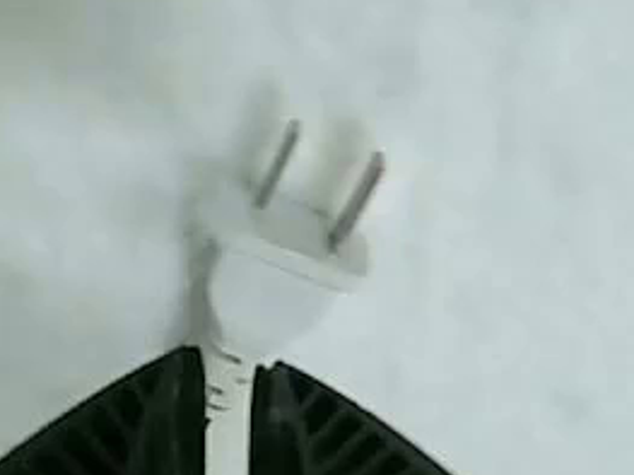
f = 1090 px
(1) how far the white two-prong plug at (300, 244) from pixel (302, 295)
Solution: 0.4 in.
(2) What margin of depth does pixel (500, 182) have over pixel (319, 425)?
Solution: 1.7 in.
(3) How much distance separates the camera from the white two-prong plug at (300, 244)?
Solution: 6.5 in.
